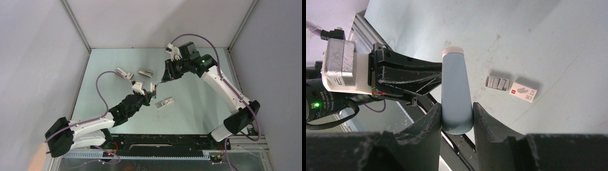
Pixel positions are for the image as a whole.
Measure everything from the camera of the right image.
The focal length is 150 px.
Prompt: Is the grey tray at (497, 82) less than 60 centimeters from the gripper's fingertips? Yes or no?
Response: yes

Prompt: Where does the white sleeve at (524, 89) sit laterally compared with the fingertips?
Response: right 0.15 meters

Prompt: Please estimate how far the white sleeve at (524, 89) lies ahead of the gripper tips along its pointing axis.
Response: 0.13 meters

